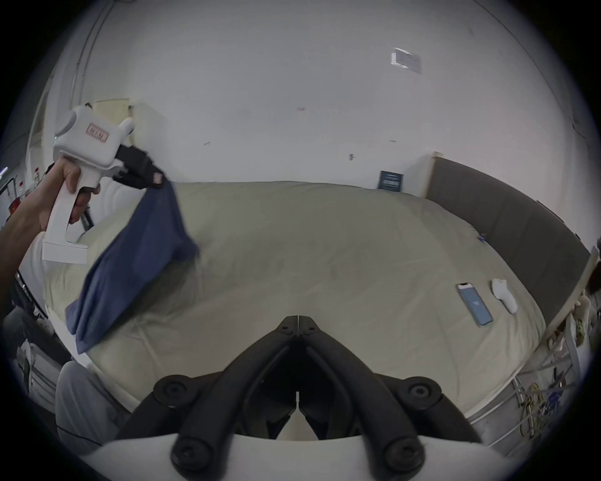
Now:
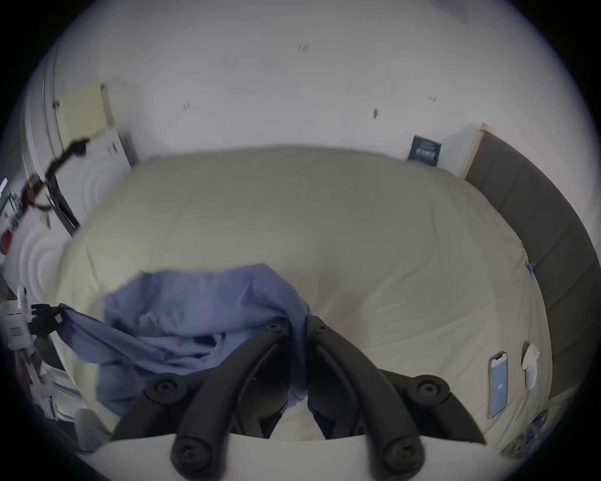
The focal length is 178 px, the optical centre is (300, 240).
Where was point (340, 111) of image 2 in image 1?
[325, 156]
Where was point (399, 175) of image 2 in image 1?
[368, 197]
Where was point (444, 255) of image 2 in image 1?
[399, 233]
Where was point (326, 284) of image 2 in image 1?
[327, 243]
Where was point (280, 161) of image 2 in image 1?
[285, 190]
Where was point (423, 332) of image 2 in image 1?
[391, 264]
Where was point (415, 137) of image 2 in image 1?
[382, 172]
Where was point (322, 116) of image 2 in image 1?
[313, 160]
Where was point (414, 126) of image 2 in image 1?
[380, 163]
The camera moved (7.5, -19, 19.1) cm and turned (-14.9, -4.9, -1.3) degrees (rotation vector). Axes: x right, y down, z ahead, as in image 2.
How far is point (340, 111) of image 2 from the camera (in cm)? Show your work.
Match in image 1: (325, 156)
Lens distortion: too large to triangulate
Depth by eye ≈ 65.0 cm
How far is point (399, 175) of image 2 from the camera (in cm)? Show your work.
Match in image 1: (368, 197)
Lens distortion: too large to triangulate
Depth by eye ≈ 55.1 cm
